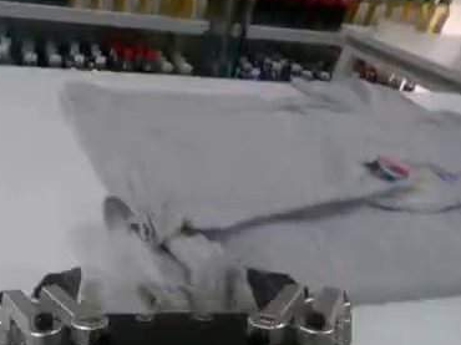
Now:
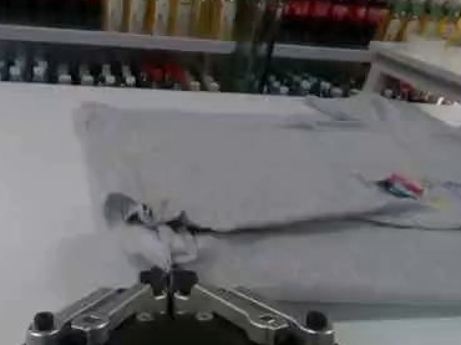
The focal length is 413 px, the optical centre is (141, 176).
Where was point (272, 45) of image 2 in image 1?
[245, 26]
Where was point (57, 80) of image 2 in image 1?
[23, 59]
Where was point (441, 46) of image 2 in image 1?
[410, 32]
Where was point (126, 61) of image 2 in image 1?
[96, 40]
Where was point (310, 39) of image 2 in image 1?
[283, 20]
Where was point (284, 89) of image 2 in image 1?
[256, 70]
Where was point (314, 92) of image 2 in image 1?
[285, 74]
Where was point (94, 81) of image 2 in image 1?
[62, 60]
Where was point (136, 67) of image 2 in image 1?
[106, 46]
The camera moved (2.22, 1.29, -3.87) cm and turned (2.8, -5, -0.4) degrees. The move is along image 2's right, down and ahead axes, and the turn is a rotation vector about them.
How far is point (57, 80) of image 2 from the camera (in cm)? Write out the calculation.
In image 1: (23, 59)
Lens distortion: small
Corrected for the turn = (23, 59) rotated by (-2.8, 5, 0.4) degrees = (63, 82)
Disparity in x = 63 - 57 = 6 px, too small to triangulate
Estimated depth ≈ 130.9 cm
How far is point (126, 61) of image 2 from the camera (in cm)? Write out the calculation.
In image 1: (96, 40)
Lens distortion: small
Corrected for the turn = (96, 40) rotated by (-2.8, 5, 0.4) degrees = (133, 63)
Disparity in x = 133 - 126 = 7 px, too small to triangulate
Estimated depth ≈ 147.8 cm
